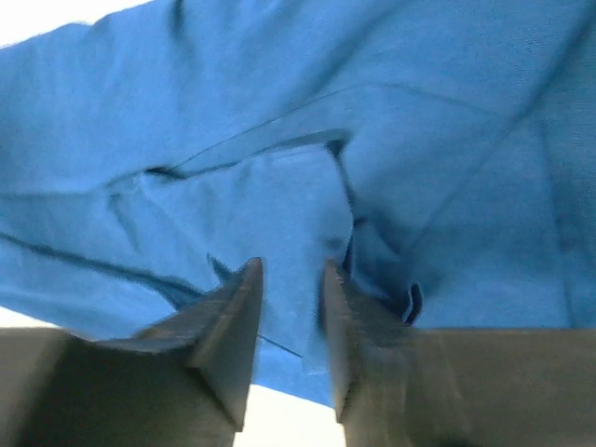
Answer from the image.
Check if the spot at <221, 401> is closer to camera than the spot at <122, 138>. Yes
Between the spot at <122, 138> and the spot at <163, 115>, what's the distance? I get 36 millimeters.
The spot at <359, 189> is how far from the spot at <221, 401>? ~109 millimeters
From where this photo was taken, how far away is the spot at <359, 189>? I'd estimate 162 millimeters.
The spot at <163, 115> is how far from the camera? I'd estimate 192 millimeters.
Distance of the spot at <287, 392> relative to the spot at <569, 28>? Roughly 246 millimeters.
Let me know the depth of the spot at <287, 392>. Depth: 252 millimeters.
